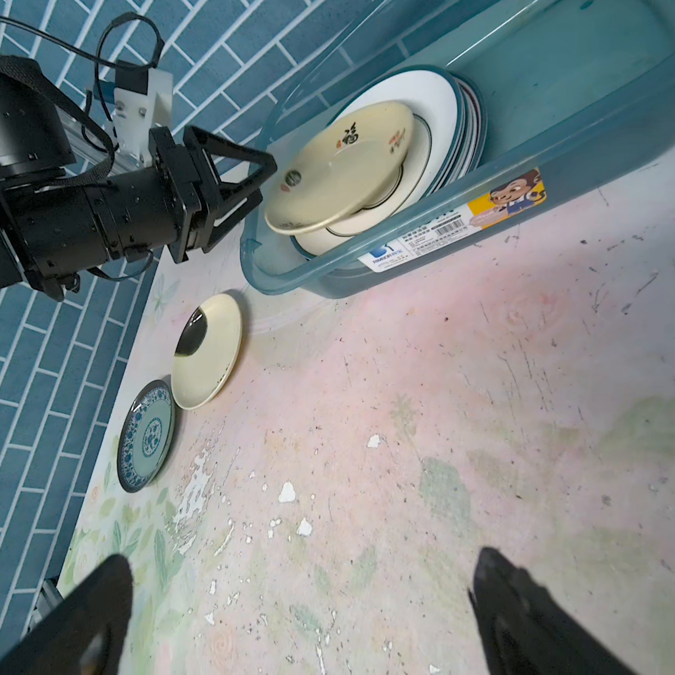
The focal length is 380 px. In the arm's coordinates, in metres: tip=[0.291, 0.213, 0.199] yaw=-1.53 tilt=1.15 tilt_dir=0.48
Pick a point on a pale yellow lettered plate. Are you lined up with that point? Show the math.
Pale yellow lettered plate: at (342, 169)
Going straight down, the gripper lands at: (523, 573)
Offset right in the picture ≈ -0.052 m
Offset up in the picture ≈ 0.306 m
Picture right, in the arm's axes = (cos(yaw), sin(yaw)) = (cos(-1.53), sin(-1.53)) = (0.041, -0.999)
Picture up, in the arm's axes = (-sin(yaw), cos(yaw)) = (0.999, 0.041)
Move = offset right × picture right + offset up × picture up = -0.052 × (0.041, -0.999) + 0.306 × (0.999, 0.041) = (0.304, 0.064) m
Target = tip + move = (0.291, 0.213) + (0.304, 0.064) = (0.595, 0.277) m
Length of the move = √(0.304² + 0.064²) = 0.311 m
Lined up (within 0.02 m)? 0.311 ≥ 0.02, so no
